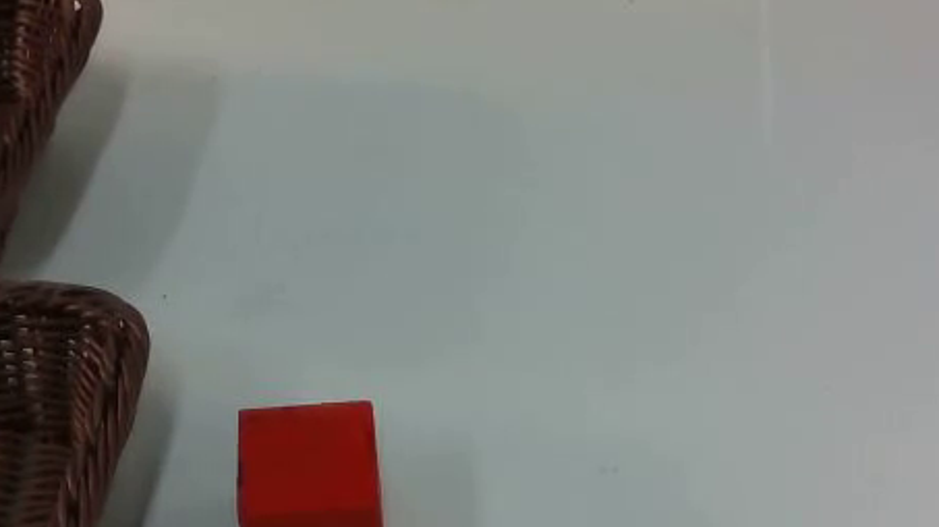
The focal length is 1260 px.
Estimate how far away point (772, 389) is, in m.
0.52
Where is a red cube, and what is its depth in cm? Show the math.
Position in the image: (307, 484)
Edges: (237, 502), (377, 491)
Size in the image = sqrt((377 - 237)^2 + (502 - 491)^2) = 140 px
Physical size: about 4.8 cm
Depth = focal length * physical size / size in the image = 1260 * 4.8 / 140 = 43.2 cm
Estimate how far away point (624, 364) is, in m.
0.53
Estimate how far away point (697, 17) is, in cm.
69.7
